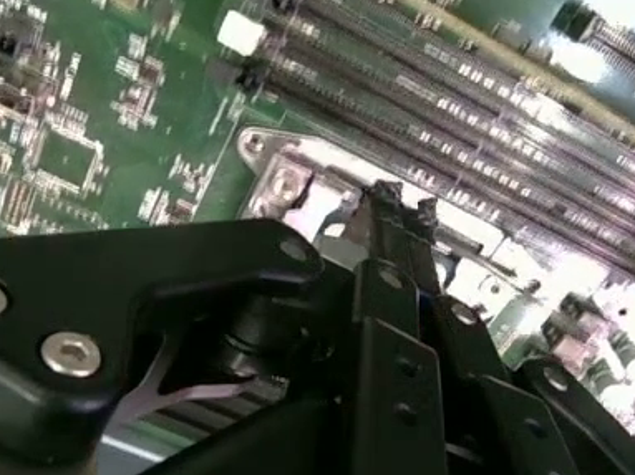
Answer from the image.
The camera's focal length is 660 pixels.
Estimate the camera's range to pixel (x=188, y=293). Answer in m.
0.093 meters
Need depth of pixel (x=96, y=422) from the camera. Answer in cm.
7.0 centimeters
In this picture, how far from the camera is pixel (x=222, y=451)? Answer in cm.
7.3 centimeters
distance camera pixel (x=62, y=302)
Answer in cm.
7.8 centimeters
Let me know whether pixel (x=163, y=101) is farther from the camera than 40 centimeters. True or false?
false
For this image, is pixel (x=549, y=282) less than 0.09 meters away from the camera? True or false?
false
